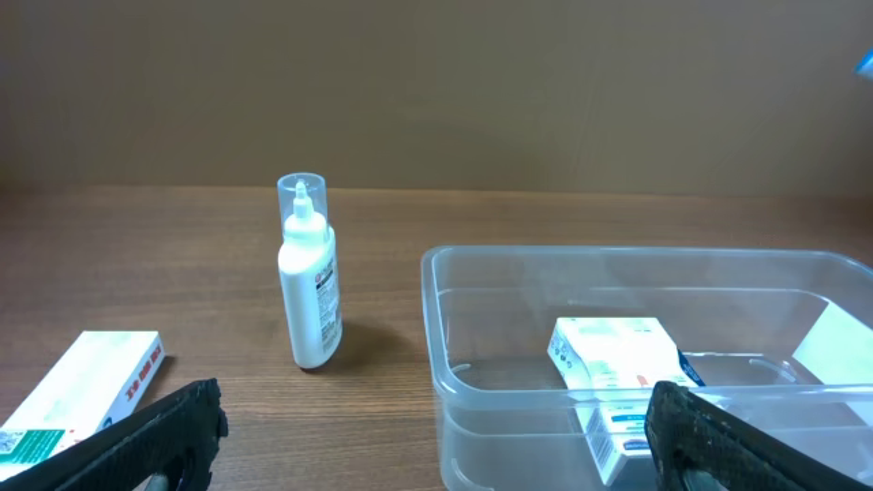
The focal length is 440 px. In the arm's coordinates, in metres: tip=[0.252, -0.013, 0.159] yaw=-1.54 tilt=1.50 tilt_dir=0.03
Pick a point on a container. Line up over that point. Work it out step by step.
Container: at (761, 313)
Spot straight below the gripper: below the picture
Error right in the picture ≈ 0.260 m
Error up in the picture ≈ 0.206 m
Picture right, in the arm's axes = (cos(yaw), sin(yaw)) = (cos(-1.54), sin(-1.54)) = (0.031, -1.000)
Picture up, in the arm's axes = (-sin(yaw), cos(yaw)) = (1.000, 0.031)
Move = error right · picture right + error up · picture up = 0.260 · (0.031, -1.000) + 0.206 · (1.000, 0.031) = (0.214, -0.254) m
New position = tip + move = (0.252, -0.013) + (0.214, -0.254) = (0.466, -0.267) m
Distance to move = √(0.214² + (-0.254)²) = 0.332 m
Lined up before moving (within 0.02 m)? 0.332 ≥ 0.02, so no
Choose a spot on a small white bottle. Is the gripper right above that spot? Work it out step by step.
Small white bottle: at (307, 253)
Spot straight below the gripper: below the picture
Error right in the picture ≈ -0.081 m
Error up in the picture ≈ 0.180 m
Picture right, in the arm's axes = (cos(yaw), sin(yaw)) = (cos(-1.54), sin(-1.54)) = (0.031, -1.000)
Picture up, in the arm's axes = (-sin(yaw), cos(yaw)) = (1.000, 0.031)
Move = error right · picture right + error up · picture up = -0.081 · (0.031, -1.000) + 0.180 · (1.000, 0.031) = (0.177, 0.087) m
New position = tip + move = (0.252, -0.013) + (0.177, 0.087) = (0.429, 0.074) m
Distance to move = √(0.177² + 0.087²) = 0.197 m
Lined up (within 0.02 m)? 0.197 ≥ 0.02, so no
